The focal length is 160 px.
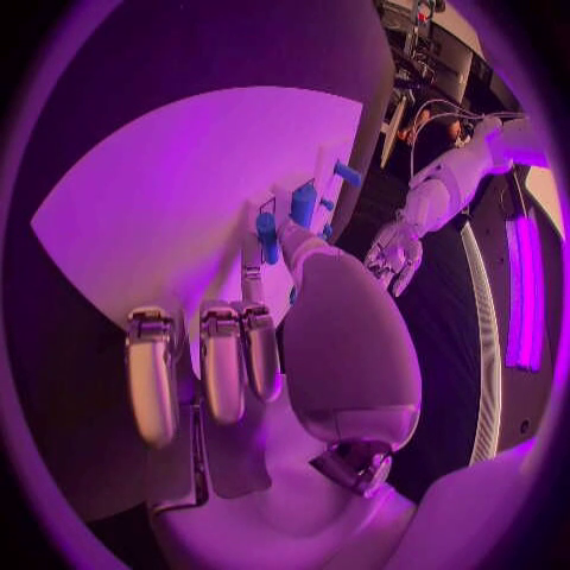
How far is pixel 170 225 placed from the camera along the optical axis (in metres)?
0.076

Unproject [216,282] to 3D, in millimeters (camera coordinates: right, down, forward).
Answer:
(-56, -2, 134)

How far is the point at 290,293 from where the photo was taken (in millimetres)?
362

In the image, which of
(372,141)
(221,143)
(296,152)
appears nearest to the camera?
(221,143)

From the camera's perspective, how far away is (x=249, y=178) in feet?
0.358

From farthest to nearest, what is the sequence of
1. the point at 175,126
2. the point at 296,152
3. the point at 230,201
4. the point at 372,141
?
the point at 372,141, the point at 296,152, the point at 230,201, the point at 175,126

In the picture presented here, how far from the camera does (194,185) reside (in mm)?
78

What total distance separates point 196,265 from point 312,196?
113mm

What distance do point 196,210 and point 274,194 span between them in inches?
2.56

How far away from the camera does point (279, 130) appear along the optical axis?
0.104 m

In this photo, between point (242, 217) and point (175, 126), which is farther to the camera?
point (242, 217)

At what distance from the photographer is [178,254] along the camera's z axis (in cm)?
9.0

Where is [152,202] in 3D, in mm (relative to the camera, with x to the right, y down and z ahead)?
(-66, -34, 62)

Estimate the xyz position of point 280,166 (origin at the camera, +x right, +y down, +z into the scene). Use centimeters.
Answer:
(0.0, -8.5, 12.8)

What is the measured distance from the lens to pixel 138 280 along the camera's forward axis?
71 millimetres

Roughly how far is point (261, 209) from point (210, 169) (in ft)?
0.155

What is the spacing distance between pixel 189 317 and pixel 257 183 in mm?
106

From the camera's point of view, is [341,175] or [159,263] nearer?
[159,263]

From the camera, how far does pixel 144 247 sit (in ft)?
0.221

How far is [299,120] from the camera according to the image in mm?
114

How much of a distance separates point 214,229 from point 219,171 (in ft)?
0.110

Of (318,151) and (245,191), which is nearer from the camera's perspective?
(245,191)

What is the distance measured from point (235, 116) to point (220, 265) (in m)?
0.091
